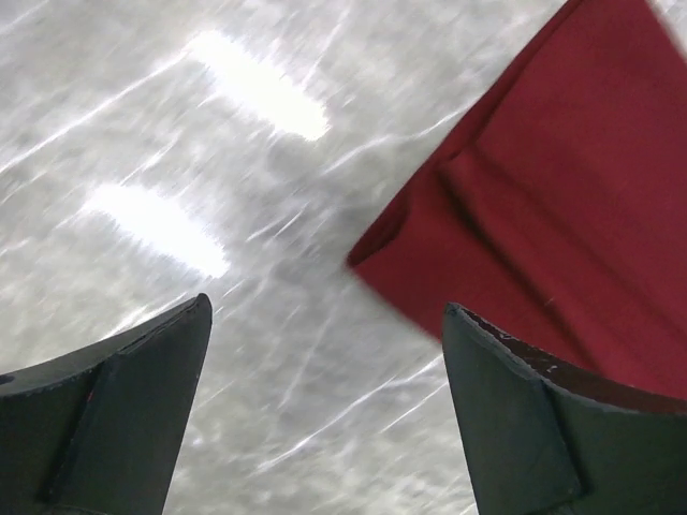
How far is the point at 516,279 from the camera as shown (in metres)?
0.271

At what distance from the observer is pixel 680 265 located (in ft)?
0.946

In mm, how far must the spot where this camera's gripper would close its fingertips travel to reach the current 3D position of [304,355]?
129

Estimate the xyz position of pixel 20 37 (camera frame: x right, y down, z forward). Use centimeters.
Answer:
(-15.9, -11.0, 20.6)

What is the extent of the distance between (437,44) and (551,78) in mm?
72

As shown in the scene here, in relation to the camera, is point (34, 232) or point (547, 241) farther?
point (547, 241)

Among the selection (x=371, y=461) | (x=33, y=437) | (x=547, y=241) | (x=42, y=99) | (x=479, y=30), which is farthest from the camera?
(x=371, y=461)

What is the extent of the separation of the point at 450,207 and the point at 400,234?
34mm

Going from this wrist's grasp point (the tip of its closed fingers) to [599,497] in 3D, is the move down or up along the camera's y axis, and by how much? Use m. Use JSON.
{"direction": "down", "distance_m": 0.018}

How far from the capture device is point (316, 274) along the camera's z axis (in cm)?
25.7

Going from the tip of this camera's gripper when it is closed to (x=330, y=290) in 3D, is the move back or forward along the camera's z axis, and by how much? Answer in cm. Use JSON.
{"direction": "forward", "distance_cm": 11.1}

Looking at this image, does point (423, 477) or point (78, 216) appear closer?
point (78, 216)

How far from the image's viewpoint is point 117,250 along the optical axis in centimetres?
23.7

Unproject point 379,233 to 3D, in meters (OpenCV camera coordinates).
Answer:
(0.023, -0.016, 0.255)

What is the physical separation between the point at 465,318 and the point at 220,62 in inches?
7.29

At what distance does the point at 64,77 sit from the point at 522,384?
249 mm

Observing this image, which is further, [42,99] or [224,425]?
[224,425]

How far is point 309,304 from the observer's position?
0.261m

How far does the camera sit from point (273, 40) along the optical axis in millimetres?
222

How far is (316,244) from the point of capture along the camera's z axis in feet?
0.828

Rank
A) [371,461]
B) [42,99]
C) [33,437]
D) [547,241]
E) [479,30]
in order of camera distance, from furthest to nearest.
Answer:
[371,461] → [547,241] → [479,30] → [42,99] → [33,437]

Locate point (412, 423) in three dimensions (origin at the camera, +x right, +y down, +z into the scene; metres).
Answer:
(0.050, 0.114, 0.294)

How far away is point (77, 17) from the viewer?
8.15 inches

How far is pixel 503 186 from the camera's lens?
256 millimetres

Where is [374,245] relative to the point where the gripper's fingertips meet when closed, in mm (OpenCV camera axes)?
(25, -27, 107)

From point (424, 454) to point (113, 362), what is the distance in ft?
0.875

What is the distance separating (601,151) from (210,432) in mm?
307
